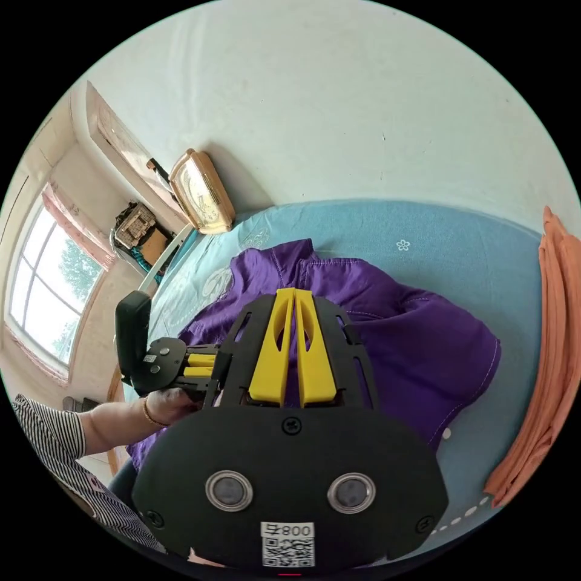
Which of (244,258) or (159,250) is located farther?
(159,250)

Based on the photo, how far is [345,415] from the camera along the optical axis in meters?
0.047

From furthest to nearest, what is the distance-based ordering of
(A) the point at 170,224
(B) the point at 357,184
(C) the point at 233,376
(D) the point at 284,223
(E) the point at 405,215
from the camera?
(A) the point at 170,224
(D) the point at 284,223
(B) the point at 357,184
(E) the point at 405,215
(C) the point at 233,376

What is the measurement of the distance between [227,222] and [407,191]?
0.666m

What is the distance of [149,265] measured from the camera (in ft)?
6.414

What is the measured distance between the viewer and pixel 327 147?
304 mm

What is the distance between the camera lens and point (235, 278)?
0.432 metres

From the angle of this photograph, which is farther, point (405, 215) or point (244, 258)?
point (244, 258)

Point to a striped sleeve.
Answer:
(54, 435)

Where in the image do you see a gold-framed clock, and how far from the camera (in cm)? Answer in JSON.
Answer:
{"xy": [202, 193], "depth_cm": 59.8}

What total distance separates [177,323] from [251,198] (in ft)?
1.865

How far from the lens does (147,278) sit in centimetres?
78.5

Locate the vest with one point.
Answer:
(418, 356)

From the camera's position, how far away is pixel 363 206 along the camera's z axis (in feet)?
1.196

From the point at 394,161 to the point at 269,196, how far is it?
1.466ft

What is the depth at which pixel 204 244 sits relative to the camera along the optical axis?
787 mm

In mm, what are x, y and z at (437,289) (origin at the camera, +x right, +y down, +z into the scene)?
(221, -8, 199)

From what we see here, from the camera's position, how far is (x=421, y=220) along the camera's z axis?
263 millimetres

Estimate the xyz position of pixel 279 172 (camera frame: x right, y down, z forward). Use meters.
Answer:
(-0.039, -0.382, 0.448)

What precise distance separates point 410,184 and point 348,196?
17.1 centimetres
